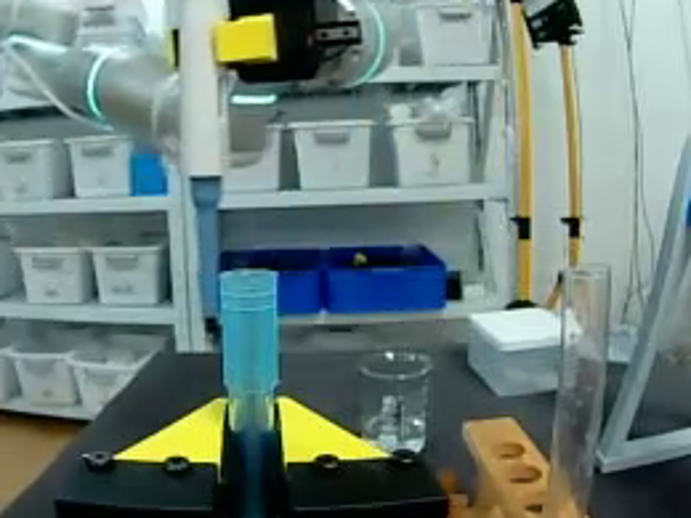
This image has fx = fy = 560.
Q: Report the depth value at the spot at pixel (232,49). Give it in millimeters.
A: around 275 mm
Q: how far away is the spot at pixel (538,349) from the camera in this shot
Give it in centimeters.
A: around 59.0 cm
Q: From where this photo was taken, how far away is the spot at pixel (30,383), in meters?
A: around 1.966 m
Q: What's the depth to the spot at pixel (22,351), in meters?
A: around 1.975 m
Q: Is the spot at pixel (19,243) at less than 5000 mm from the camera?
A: yes
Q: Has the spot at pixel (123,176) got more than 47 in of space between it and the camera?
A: yes
